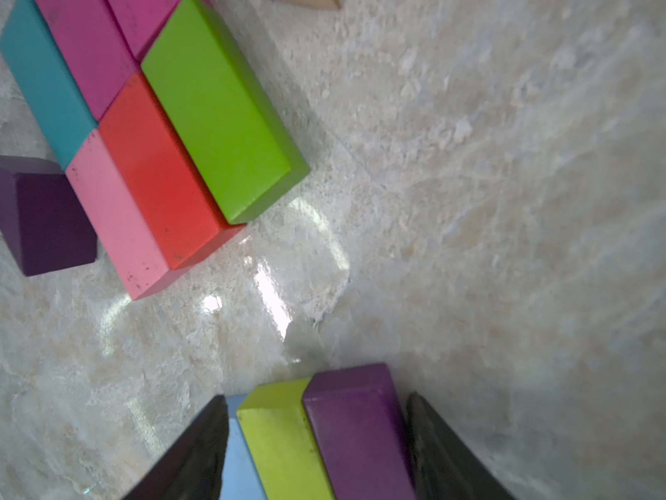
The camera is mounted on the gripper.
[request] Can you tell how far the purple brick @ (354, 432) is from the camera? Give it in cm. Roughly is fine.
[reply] Maybe 9 centimeters.
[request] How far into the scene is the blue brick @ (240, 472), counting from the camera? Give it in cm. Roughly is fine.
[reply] It's 11 centimeters away.
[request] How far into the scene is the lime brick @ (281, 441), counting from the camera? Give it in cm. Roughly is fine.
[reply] I'd estimate 10 centimeters.
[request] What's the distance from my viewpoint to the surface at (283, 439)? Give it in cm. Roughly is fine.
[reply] Estimated at 10 centimeters.
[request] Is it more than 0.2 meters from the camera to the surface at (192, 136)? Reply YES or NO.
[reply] NO
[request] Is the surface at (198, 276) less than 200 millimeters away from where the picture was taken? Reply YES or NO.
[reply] YES
